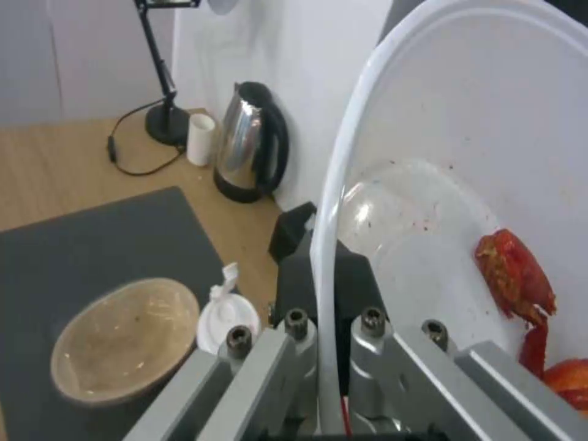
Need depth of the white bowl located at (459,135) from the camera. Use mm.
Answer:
183 mm
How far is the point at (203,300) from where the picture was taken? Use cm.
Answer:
63.7 cm
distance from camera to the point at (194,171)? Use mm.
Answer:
857 mm
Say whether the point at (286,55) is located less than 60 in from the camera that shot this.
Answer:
yes
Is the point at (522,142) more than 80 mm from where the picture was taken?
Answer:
yes
